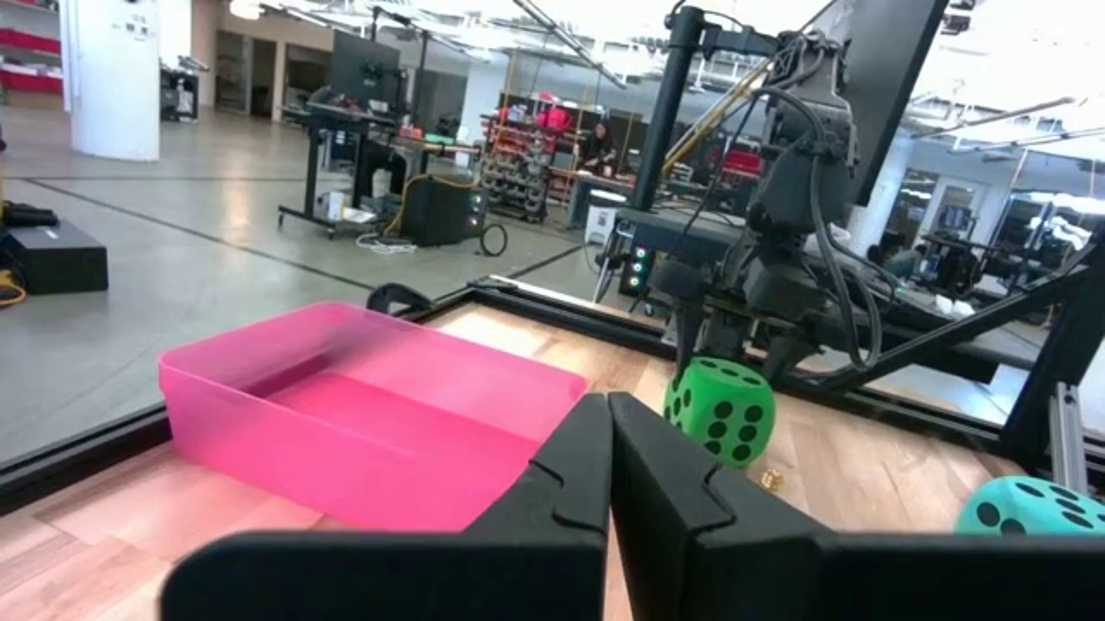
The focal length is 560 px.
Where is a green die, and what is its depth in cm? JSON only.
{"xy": [719, 406], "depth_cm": 46.6}
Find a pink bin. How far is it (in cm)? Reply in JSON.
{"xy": [373, 416], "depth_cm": 46.2}
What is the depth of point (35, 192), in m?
3.770
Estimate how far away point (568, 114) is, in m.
4.888
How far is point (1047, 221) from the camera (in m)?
4.120
